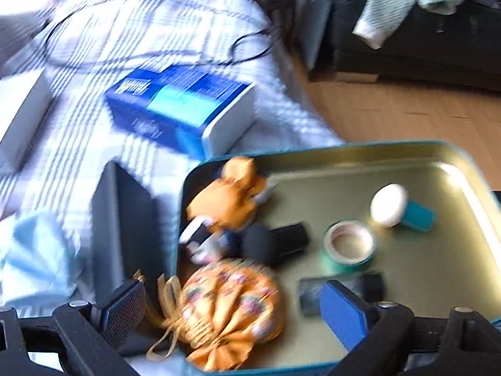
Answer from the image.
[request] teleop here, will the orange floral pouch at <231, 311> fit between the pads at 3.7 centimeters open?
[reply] No
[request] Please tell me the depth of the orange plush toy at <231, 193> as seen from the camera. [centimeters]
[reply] 30 centimeters
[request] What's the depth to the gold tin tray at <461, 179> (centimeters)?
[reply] 32 centimeters
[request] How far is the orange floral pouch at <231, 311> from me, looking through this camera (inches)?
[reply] 9 inches
